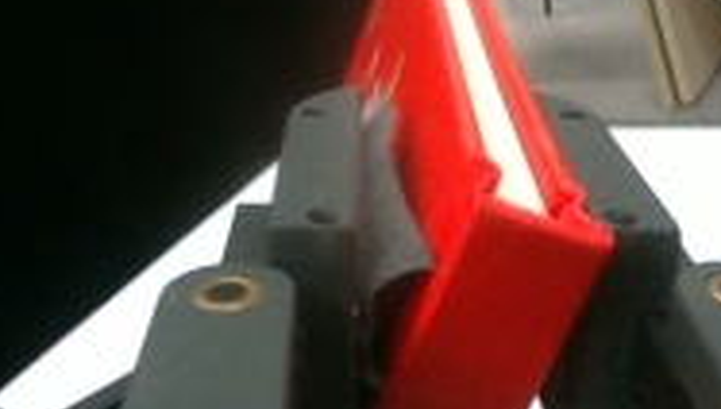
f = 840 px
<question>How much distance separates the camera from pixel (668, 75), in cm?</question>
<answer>About 176.6 cm</answer>
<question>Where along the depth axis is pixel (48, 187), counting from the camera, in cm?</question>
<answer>About 130.1 cm</answer>
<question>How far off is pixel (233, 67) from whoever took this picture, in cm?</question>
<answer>About 152.5 cm</answer>
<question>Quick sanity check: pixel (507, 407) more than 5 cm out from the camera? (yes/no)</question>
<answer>Yes</answer>
